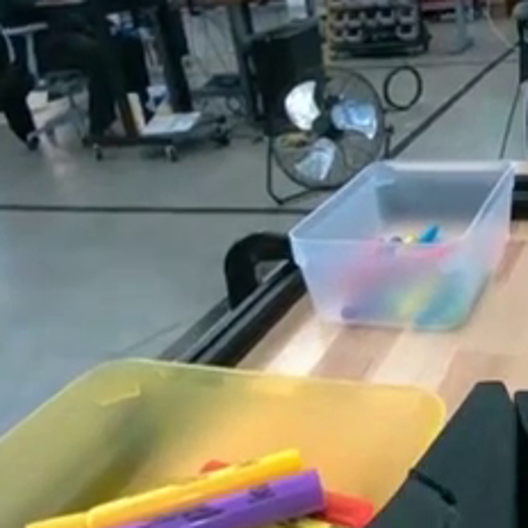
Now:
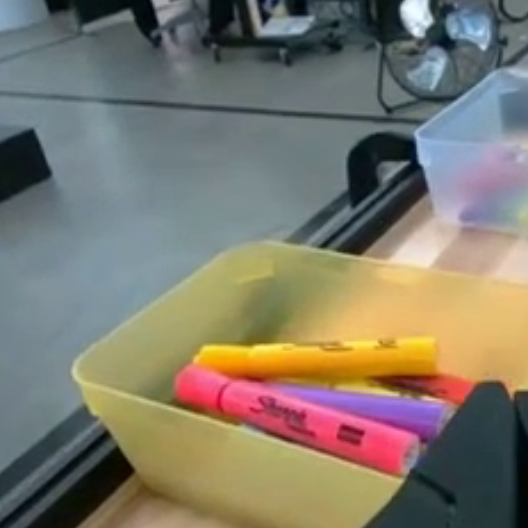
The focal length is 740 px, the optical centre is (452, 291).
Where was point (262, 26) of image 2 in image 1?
[146, 124]
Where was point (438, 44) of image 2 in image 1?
[325, 135]
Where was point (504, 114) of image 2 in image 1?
[382, 207]
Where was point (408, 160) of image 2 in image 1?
[286, 260]
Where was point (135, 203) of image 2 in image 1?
[11, 313]
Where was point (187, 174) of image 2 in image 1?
[69, 278]
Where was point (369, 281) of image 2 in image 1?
[243, 394]
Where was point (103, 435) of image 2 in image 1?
out of view
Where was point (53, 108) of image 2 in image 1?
out of view
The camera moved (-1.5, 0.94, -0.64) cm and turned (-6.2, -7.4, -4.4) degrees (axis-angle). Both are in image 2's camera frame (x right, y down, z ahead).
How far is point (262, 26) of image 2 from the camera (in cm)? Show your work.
In image 1: (146, 124)
Lens distortion: small
Corrected for the turn = (146, 124) rotated by (6.2, 7.4, 4.4) degrees = (261, 27)
Shift in x = 261 - 262 = -1 px, too small to triangulate
Depth by eye ~ 415.0 cm
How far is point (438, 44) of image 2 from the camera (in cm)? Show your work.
In image 1: (325, 135)
Lens distortion: small
Corrected for the turn = (325, 135) rotated by (6.2, 7.4, 4.4) degrees = (435, 46)
Shift in x = 435 - 438 = -3 px, too small to triangulate
Depth by eye ~ 316.5 cm
